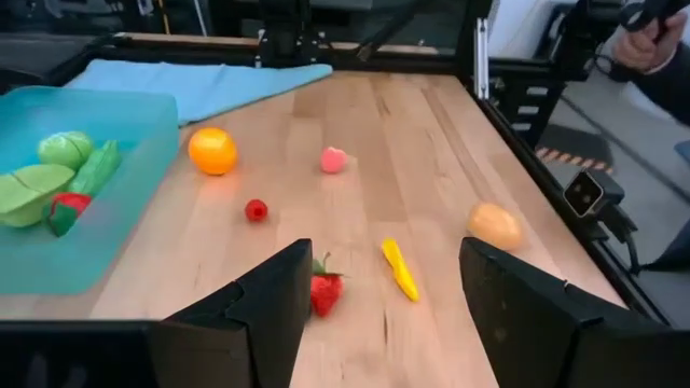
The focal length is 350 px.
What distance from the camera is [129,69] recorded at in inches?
24.95

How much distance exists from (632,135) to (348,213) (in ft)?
9.780

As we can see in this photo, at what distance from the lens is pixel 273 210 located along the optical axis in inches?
15.33

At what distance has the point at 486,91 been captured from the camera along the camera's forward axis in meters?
0.665

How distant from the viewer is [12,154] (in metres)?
0.404

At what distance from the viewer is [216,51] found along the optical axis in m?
0.706

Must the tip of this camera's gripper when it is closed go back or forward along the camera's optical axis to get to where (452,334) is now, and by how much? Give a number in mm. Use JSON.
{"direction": "forward", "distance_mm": 183}

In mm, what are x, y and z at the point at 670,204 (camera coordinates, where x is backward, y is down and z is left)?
(-1906, 36, -1775)

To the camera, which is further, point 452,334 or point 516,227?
point 516,227

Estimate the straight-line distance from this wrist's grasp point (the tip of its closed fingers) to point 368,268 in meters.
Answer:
0.235

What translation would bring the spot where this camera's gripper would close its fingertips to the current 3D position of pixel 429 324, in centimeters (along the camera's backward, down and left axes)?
(-18.9, 9.0, -6.0)

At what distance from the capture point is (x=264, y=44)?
711 millimetres

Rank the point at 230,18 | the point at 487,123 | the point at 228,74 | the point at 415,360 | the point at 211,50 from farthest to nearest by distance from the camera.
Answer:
the point at 230,18
the point at 211,50
the point at 228,74
the point at 487,123
the point at 415,360

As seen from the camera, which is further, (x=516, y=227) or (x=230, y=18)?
(x=230, y=18)

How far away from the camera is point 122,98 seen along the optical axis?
0.431 m

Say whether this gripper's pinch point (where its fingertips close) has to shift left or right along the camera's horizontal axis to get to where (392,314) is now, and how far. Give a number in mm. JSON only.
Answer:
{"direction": "right", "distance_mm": 29}

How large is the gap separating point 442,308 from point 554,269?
0.136 meters

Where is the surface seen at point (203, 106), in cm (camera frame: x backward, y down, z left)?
(-55.2, -14.6, 23.1)

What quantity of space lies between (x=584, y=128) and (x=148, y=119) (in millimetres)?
2899

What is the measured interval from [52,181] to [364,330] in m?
0.337

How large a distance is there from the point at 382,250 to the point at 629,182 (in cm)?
234.3

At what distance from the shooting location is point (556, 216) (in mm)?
421

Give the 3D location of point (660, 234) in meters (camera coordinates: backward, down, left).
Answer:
(-1.716, 0.182, -1.551)

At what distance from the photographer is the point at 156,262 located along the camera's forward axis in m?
0.324

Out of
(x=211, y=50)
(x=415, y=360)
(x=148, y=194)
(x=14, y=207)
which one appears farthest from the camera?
(x=211, y=50)

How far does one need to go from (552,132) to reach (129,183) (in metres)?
2.709

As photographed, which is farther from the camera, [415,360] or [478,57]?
[478,57]
